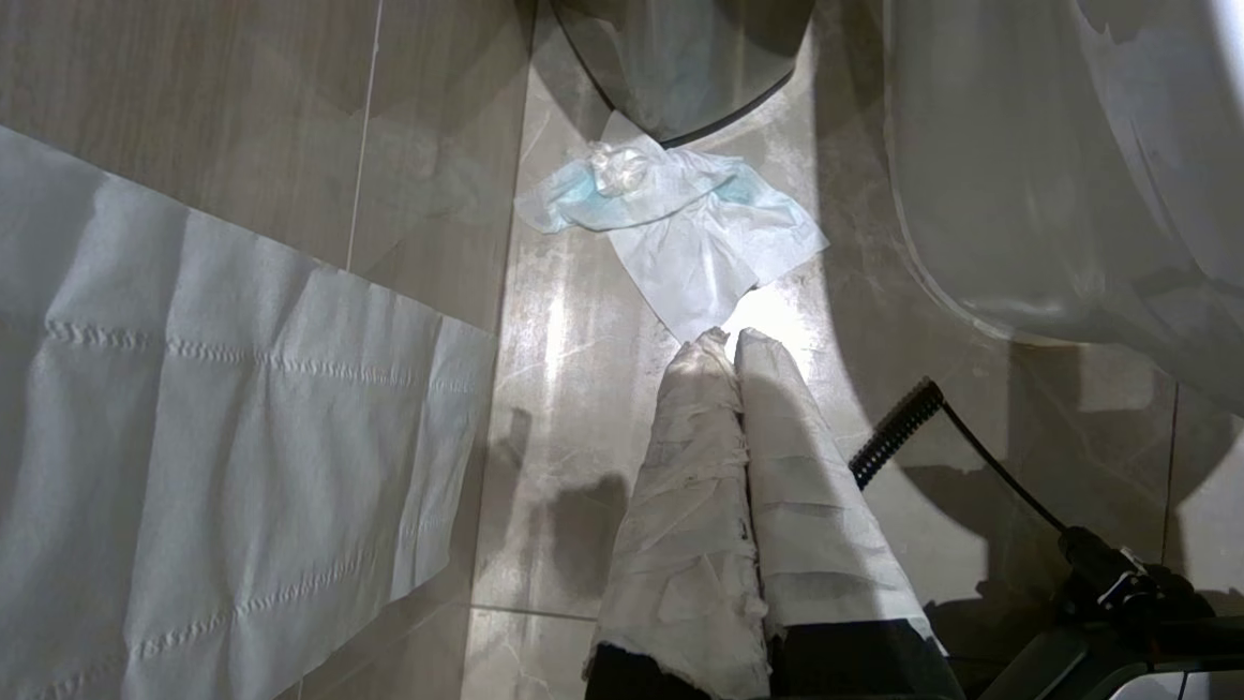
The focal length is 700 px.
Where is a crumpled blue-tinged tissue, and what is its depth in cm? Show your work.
Pixel: (674, 216)
Edges: (630, 275), (721, 155)
Size in the image = √((721 - 630)² + (275 - 155)²) = 151 px
Actual size ≈ 13.8 cm
Depth = focal length × actual size / size in the image = 700 × 13.8 / 151 = 64.0 cm
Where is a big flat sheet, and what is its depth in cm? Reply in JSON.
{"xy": [192, 482], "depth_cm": 13.2}
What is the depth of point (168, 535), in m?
0.127
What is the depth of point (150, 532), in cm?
12.3
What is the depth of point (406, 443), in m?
0.228
